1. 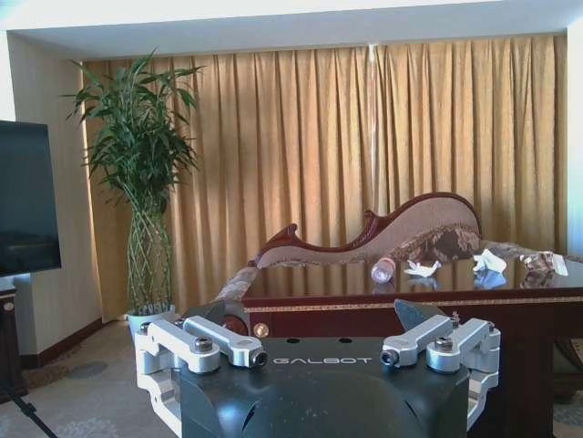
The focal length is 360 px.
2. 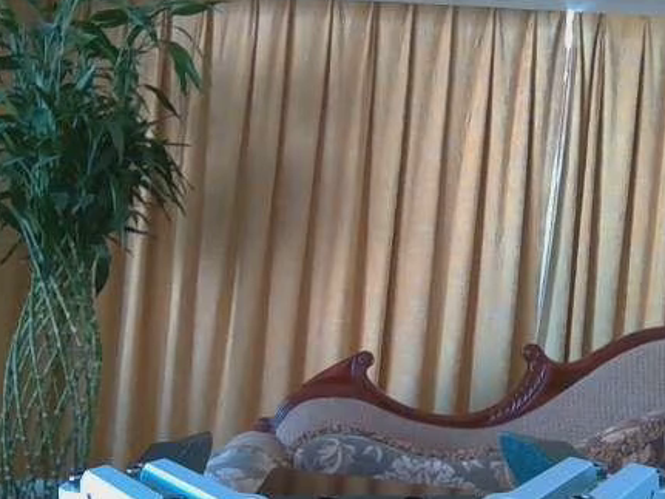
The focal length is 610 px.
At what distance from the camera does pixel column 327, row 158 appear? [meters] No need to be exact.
Along the camera's viewing axis, pixel column 327, row 158 is 2.7 metres out.
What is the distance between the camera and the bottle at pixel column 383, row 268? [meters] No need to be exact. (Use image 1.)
The camera sees the bottle at pixel column 383, row 268 at a depth of 1.1 metres.
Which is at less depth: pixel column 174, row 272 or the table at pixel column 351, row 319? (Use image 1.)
Pixel column 174, row 272 and the table at pixel column 351, row 319 differ in depth, and the closer of them is the table at pixel column 351, row 319.
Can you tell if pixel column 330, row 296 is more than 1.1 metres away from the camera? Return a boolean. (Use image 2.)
True
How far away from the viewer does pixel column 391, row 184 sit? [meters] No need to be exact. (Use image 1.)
Measured from the camera, pixel column 391, row 184 is 3.2 metres away.
